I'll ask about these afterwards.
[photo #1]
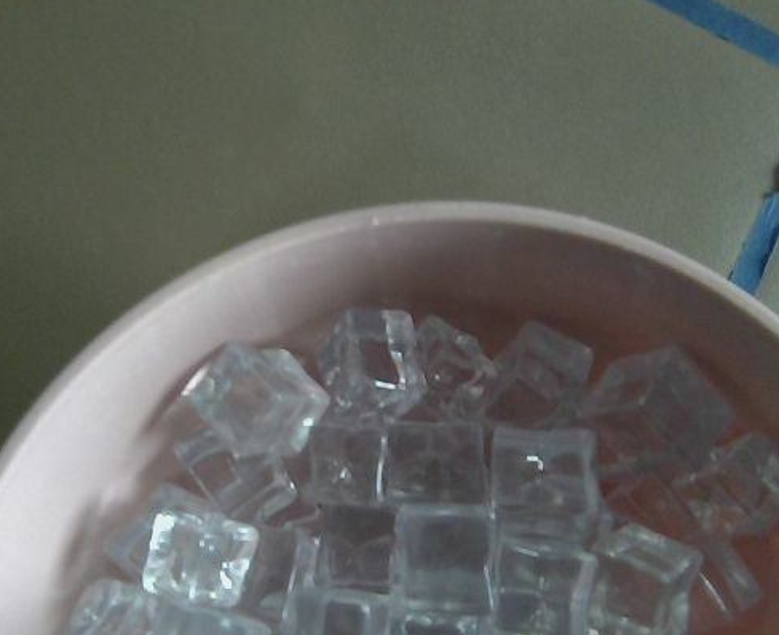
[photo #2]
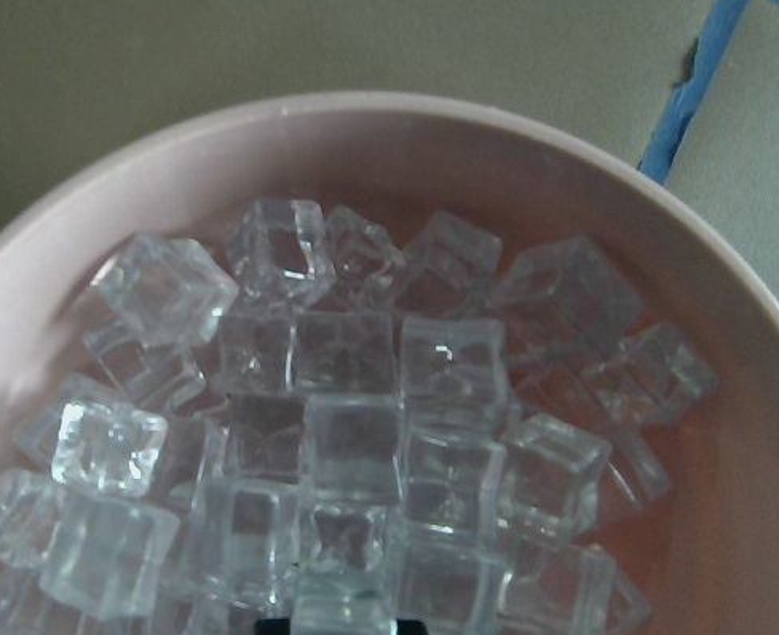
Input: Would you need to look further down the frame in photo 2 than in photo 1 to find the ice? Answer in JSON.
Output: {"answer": "no"}
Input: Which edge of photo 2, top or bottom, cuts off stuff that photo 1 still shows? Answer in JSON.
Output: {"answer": "top"}
